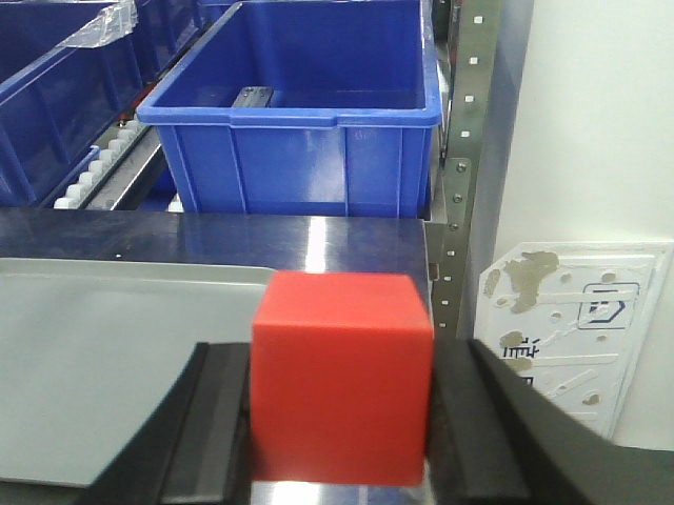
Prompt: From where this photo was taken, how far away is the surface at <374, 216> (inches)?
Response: It's 26.8 in away.

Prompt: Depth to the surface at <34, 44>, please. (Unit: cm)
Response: It's roughly 102.6 cm from the lens.

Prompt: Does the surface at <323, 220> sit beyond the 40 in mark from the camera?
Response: no

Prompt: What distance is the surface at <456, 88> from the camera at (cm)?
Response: The depth is 71.2 cm.

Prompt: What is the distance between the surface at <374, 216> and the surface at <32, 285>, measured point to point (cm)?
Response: I get 39.7 cm.

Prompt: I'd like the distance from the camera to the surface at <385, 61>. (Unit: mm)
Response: Roughly 988 mm from the viewpoint.

